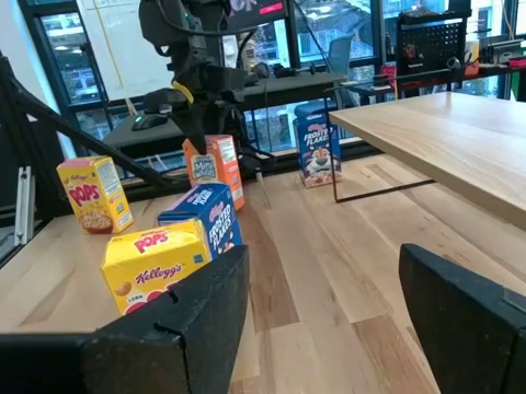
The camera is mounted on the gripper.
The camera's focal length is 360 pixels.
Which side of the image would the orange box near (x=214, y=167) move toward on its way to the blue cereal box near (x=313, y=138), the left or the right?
right
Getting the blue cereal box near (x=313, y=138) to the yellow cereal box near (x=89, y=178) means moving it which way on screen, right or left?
left
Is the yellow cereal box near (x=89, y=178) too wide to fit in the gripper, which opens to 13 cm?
no
